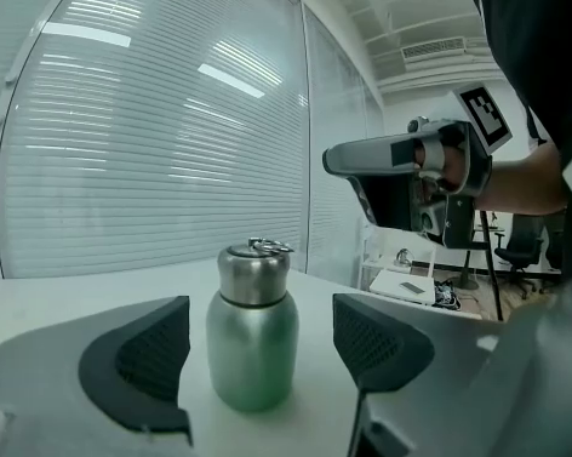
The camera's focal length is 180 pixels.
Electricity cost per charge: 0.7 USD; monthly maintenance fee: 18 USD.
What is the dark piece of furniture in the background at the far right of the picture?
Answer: It is an office chair.
Depth reading at pixel (x=129, y=240)? [mm] Format: JSON
Answer: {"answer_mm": 359}
Please tell me the depth of pixel (x=121, y=270) as seen from the camera. [mm] Format: JSON
Answer: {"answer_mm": 355}
Looking at this photo, is the silver screw lid at (x=253, y=274) or pixel (x=205, y=206) farther from where the picture was taken? Format: JSON
Answer: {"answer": "pixel (x=205, y=206)"}
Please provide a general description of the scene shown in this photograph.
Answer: A green container with a metallic top stands on a white surface between two dark gripper fingers. Behind it are glass panels with closed white blinds, and to the right a person's arm extends into view near a second gripper-like device bearing a black-and-white marker. An office-like area with a dark chair is visible in the background.
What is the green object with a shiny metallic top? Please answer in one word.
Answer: Bottle
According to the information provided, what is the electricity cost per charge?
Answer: 0.7 USD
